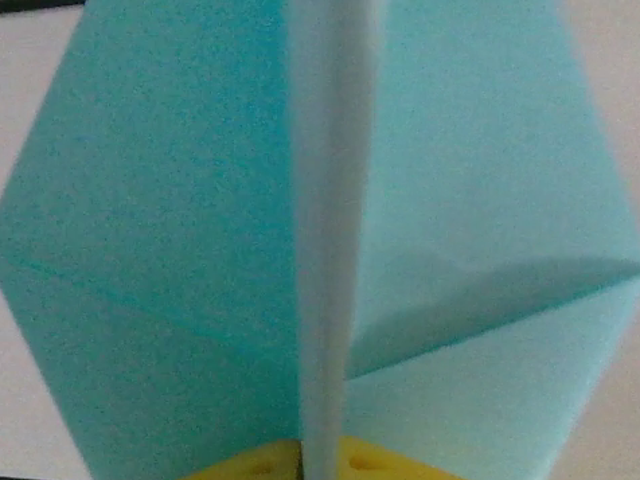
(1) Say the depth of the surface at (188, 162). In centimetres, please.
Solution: The surface at (188, 162) sits about 9.9 cm away.
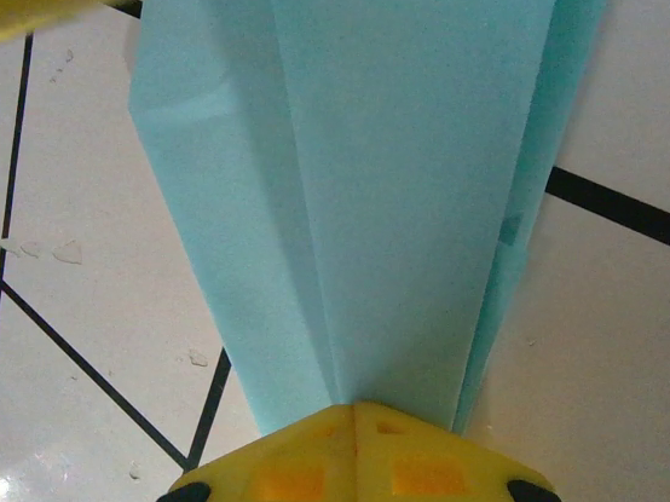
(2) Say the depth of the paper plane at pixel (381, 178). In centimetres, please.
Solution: The paper plane at pixel (381, 178) sits about 7.9 cm away.
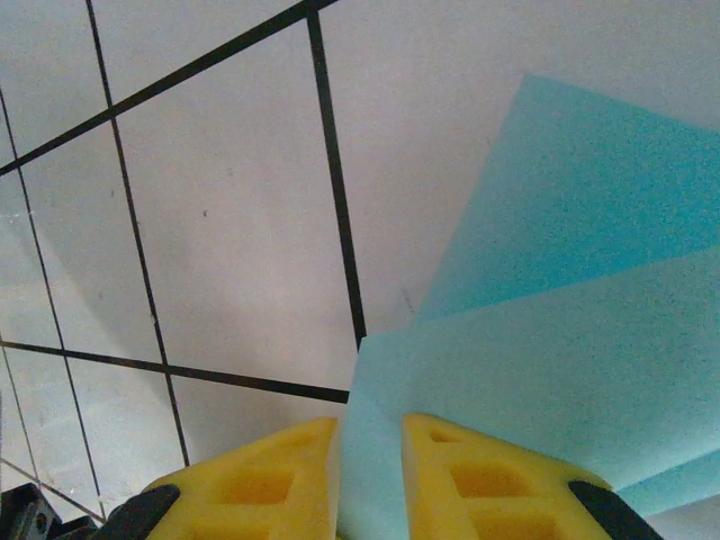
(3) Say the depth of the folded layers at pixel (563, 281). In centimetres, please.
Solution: The folded layers at pixel (563, 281) sits about 8.3 cm away.
